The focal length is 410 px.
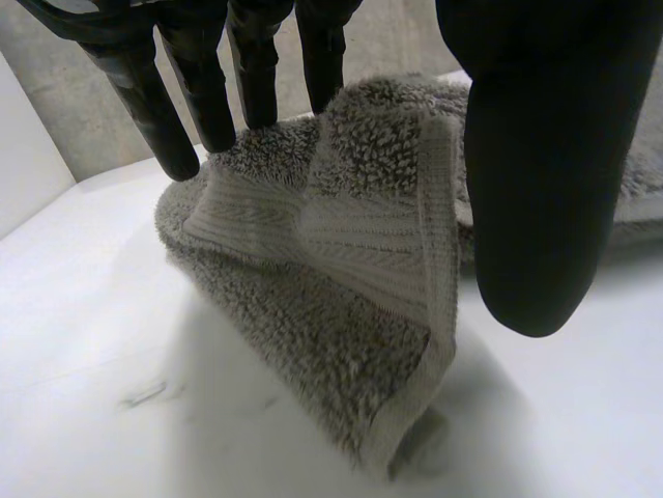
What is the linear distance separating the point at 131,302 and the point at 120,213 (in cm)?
20.4

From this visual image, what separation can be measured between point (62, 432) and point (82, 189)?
1.705 ft

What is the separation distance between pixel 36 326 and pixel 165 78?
0.495 meters

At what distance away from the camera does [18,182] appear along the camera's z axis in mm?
508

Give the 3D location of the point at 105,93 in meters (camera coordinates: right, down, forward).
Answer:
(-0.343, -0.239, 0.609)

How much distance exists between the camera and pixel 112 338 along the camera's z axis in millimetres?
196

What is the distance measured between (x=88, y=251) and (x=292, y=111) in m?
0.434

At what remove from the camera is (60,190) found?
1.933 ft

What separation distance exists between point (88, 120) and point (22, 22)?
0.140 metres

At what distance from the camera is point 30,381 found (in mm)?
182

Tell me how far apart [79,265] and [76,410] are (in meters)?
0.172

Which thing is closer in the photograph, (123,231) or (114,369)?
(114,369)

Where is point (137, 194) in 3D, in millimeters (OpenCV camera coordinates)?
(-212, -63, 440)

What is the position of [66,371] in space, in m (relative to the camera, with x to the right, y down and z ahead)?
(-0.119, 0.054, 0.181)

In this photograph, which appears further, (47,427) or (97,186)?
(97,186)

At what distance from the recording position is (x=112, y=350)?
0.188 m

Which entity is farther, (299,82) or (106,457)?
(299,82)

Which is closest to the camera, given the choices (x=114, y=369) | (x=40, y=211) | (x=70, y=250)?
(x=114, y=369)

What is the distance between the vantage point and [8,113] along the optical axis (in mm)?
538

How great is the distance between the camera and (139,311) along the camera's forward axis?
21.3cm

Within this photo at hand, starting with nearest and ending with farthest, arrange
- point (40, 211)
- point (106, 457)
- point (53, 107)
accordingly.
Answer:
point (106, 457) → point (40, 211) → point (53, 107)

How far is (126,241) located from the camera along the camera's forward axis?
0.313 meters

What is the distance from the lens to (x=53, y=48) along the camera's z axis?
1.881ft
